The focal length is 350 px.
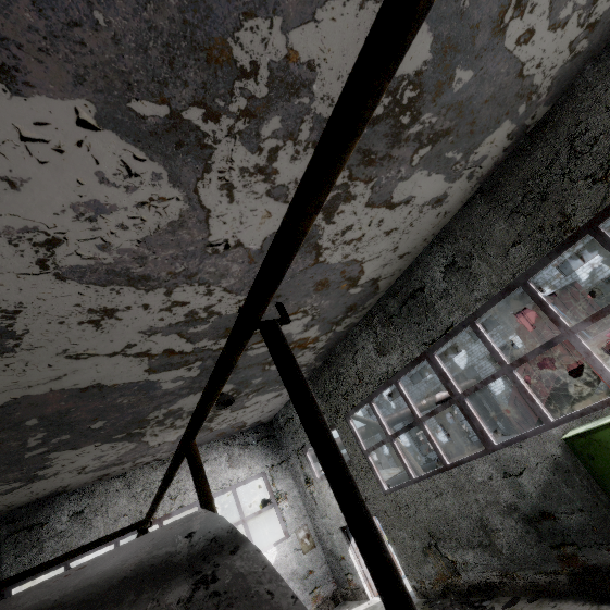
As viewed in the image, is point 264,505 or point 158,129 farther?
point 264,505

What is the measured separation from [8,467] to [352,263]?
8797 millimetres

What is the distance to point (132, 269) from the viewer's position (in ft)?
15.2

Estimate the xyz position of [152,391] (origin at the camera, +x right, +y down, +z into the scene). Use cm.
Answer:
(-343, 197, 782)

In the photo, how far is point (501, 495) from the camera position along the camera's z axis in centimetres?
704

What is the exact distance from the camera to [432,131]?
16.3 feet

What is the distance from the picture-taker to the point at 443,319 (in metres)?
7.73

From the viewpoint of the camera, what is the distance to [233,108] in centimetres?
351

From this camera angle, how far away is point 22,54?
8.38 feet

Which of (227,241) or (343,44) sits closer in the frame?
(343,44)

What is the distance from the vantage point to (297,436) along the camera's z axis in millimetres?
13421

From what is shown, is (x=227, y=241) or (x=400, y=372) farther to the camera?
(x=400, y=372)

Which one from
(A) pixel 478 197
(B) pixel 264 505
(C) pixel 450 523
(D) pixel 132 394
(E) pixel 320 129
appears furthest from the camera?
(B) pixel 264 505

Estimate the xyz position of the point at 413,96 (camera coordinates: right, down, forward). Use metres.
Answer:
(1.34, -2.57, 4.35)

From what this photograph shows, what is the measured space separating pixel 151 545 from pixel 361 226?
547 cm

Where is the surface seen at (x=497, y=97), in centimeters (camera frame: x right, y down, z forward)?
(274, -295, 501)

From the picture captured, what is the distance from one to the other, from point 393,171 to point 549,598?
8.37 m

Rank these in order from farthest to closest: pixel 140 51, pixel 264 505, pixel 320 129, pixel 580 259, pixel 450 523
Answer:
pixel 580 259 → pixel 264 505 → pixel 450 523 → pixel 320 129 → pixel 140 51

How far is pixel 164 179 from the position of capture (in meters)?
3.80

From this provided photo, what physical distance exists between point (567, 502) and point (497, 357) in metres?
2.76

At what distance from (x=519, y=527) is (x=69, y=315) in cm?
892

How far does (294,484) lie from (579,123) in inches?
553

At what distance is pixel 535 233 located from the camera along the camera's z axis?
609cm
